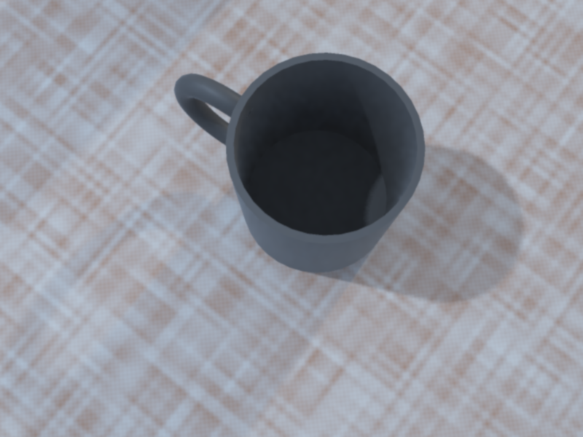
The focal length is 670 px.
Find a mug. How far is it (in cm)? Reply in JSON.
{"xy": [315, 154], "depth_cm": 33.6}
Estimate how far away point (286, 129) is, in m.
0.326
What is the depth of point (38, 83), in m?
0.348
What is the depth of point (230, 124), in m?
0.253
